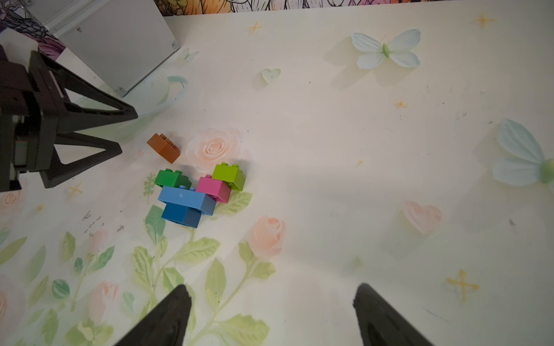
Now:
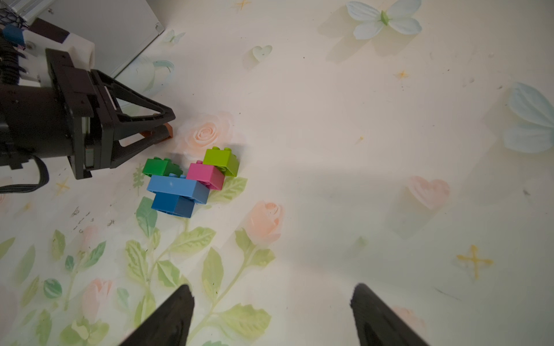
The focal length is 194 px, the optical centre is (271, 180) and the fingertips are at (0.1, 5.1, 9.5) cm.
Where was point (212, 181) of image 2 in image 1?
[219, 195]
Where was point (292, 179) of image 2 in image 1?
[295, 197]
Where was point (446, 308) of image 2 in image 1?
[436, 329]
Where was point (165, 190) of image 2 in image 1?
[175, 201]
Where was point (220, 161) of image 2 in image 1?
[228, 177]
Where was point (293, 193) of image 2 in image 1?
[295, 210]
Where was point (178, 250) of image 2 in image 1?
[183, 259]
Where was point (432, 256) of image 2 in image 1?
[424, 278]
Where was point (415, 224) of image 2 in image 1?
[409, 247]
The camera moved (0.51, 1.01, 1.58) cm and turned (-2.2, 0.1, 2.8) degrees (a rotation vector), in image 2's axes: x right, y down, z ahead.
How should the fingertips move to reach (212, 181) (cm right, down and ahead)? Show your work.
Same point in image 1: (219, 195)
Lens distortion: small
Without the rotation = (219, 195) rotated by (2.2, -0.1, -2.8) degrees = (219, 190)
Parallax in y = 190 - 181 = 9 px, too small to triangulate
Depth by eye ≈ 22.7 cm
Right of the camera = (x - centre x) · depth / focal length = (212 - 271) · 22.7 / 194 = -6.9 cm
Down from the camera = (y - centre y) · depth / focal length = (181 - 180) · 22.7 / 194 = 0.1 cm
Offset = (right, down, depth) - fingertips = (-6.9, 0.1, 22.7) - (0.1, 5.1, 9.5) = (-7.0, -5.0, 13.2) cm
Is that point where the fingertips would close? no
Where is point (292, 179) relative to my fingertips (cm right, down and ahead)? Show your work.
Same point in image 1: (295, 197)
Lens distortion: small
Without the rotation = (295, 197) rotated by (2.2, -0.1, -2.8) degrees = (295, 188)
Parallax in y = 188 - 179 = 9 px, too small to triangulate
Depth by eye ≈ 23.7 cm
Right of the camera = (x - centre x) · depth / focal length = (292 - 271) · 23.7 / 194 = 2.6 cm
Down from the camera = (y - centre y) · depth / focal length = (179 - 180) · 23.7 / 194 = -0.1 cm
Offset = (right, down, depth) - fingertips = (2.6, -0.1, 23.7) - (0.1, 5.1, 9.5) = (2.5, -5.2, 14.2) cm
Is that point where the fingertips would close? no
